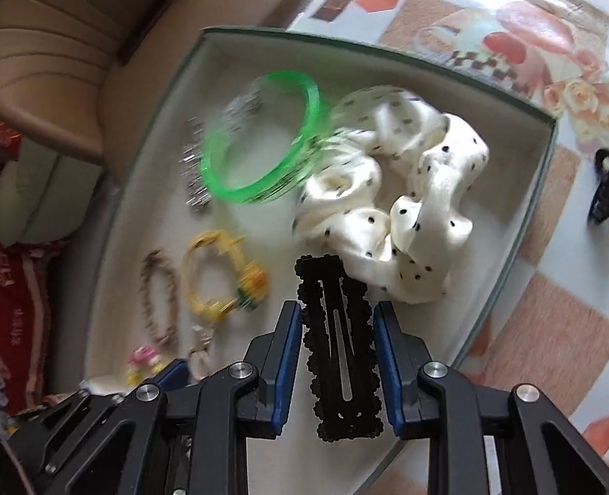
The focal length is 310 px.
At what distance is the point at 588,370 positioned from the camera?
0.097 meters

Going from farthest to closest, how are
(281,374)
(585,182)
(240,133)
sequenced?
(240,133) > (585,182) > (281,374)

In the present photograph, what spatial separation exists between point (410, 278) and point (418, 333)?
0.043 m

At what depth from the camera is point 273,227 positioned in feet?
0.538

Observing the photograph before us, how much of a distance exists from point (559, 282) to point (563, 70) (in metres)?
0.118

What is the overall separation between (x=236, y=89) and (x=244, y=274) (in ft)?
0.389

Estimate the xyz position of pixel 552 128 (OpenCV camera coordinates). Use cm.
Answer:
(9.6, -4.6, 8.7)

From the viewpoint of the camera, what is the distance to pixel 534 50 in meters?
0.113

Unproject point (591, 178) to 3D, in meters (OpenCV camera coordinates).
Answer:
(0.140, -0.033, 0.102)

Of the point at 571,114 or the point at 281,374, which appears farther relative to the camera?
the point at 571,114

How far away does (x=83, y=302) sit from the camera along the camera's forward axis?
4.043ft

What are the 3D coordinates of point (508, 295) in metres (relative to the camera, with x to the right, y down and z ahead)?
(0.092, 0.023, 0.120)

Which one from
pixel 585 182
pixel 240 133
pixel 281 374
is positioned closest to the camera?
pixel 281 374

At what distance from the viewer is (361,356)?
11.8 cm

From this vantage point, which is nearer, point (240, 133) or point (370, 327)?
point (370, 327)

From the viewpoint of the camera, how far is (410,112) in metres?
0.117

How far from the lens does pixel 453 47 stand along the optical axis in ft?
0.438

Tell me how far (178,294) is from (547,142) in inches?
8.41

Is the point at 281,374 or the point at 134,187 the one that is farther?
the point at 134,187

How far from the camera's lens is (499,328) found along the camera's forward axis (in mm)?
121

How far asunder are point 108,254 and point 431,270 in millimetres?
202

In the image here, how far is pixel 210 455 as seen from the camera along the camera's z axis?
0.053m

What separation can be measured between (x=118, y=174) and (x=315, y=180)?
462mm
